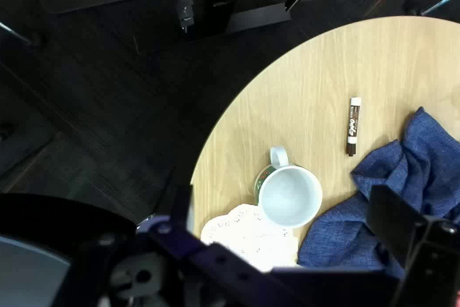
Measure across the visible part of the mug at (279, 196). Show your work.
Actual span ≈ 11.7 cm
Edge pixels: (264, 214), (304, 168)
Span in pixels = √((304 - 264)² + (214 - 168)²) = 61 px
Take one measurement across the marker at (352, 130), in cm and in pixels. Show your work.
Actual span ≈ 11.9 cm
Edge pixels: (350, 156), (356, 97)
Span in pixels = √((356 - 350)² + (156 - 97)²) = 59 px
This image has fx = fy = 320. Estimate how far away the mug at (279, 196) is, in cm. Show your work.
Depth = focal length · actual span / span in pixels = 320 · 11.7 / 61 = 61.4 cm
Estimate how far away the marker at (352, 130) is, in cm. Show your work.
Depth = focal length · actual span / span in pixels = 320 · 11.9 / 59 = 64.5 cm
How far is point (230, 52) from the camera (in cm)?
135.2
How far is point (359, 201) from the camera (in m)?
0.682
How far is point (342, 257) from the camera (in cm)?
70.1
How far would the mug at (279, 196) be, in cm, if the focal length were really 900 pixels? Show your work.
Depth = focal length · actual span / span in pixels = 900 · 11.7 / 61 = 172.6 cm
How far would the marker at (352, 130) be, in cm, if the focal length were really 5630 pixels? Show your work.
Depth = focal length · actual span / span in pixels = 5630 · 11.9 / 59 = 1135.5 cm
